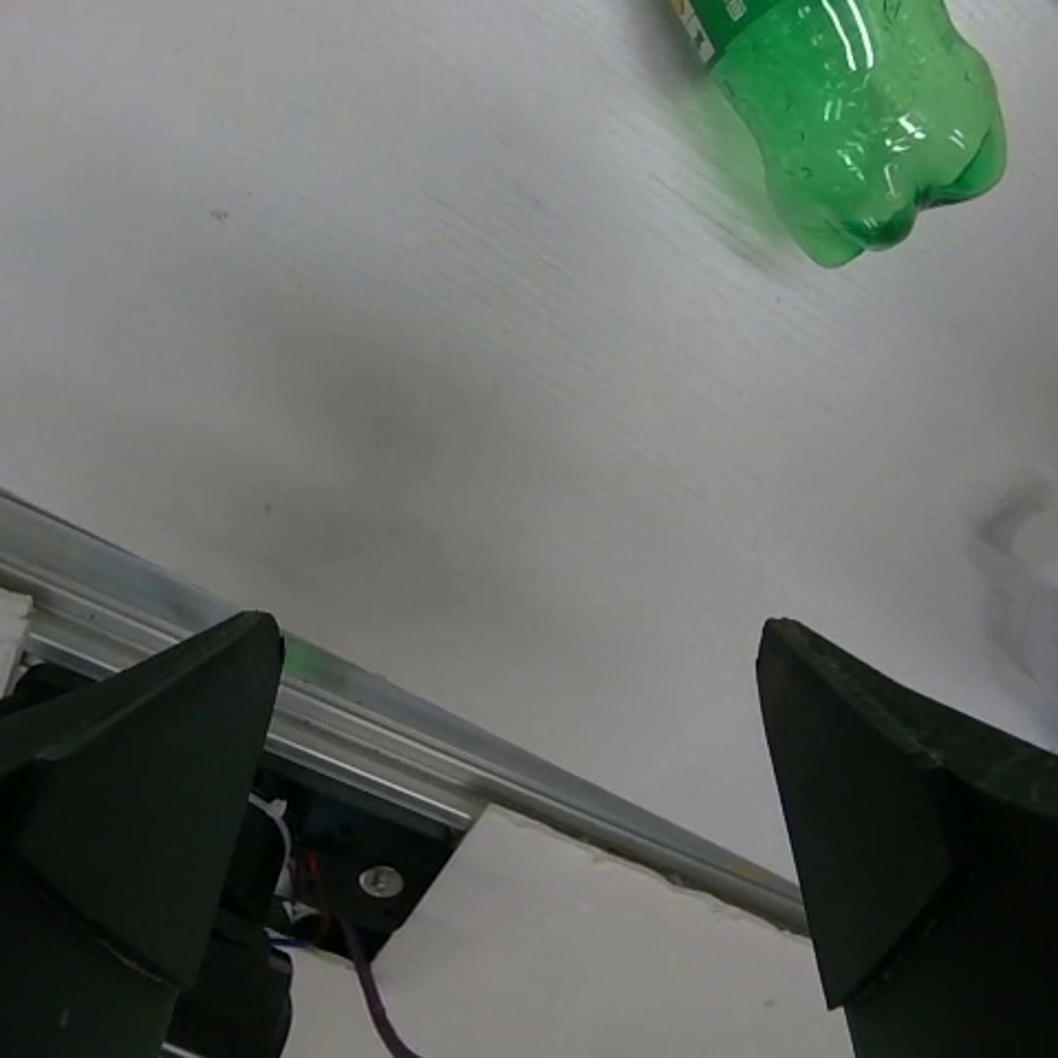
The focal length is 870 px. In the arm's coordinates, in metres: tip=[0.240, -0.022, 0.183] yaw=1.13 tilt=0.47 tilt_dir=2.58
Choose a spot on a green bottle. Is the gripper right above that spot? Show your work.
Green bottle: at (862, 98)
Where the gripper would land: (507, 382)
Gap right in the image ≈ 0.092 m
Gap up in the image ≈ 0.089 m
Image right, in the arm's axes = (cos(yaw), sin(yaw)) = (cos(1.13), sin(1.13)) = (0.427, 0.904)
Image up, in the arm's axes = (-sin(yaw), cos(yaw)) = (-0.904, 0.427)
Move = gap right × image right + gap up × image up = 0.092 × (0.427, 0.904) + 0.089 × (-0.904, 0.427) = (-0.041, 0.121) m
Goal = tip + move = (0.240, -0.022) + (-0.041, 0.121) = (0.199, 0.099) m
Distance to move = √((-0.041)² + 0.121²) = 0.128 m
Lined up (within 0.02 m)? 0.128 ≥ 0.02, so no
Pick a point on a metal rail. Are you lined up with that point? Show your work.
Metal rail: at (109, 607)
Where the gripper would land: (507, 382)
Gap right in the image ≈ -0.171 m
Gap up in the image ≈ -0.099 m
Image right, in the arm's axes = (cos(yaw), sin(yaw)) = (cos(1.13), sin(1.13)) = (0.427, 0.904)
Image up, in the arm's axes = (-sin(yaw), cos(yaw)) = (-0.904, 0.427)
Move = gap right × image right + gap up × image up = -0.171 × (0.427, 0.904) + (-0.099) × (-0.904, 0.427) = (0.016, -0.197) m
Goal = tip + move = (0.240, -0.022) + (0.016, -0.197) = (0.256, -0.219) m
Distance to move = √(0.016² + (-0.197)²) = 0.198 m
Lined up (within 0.02 m)? 0.198 ≥ 0.02, so no
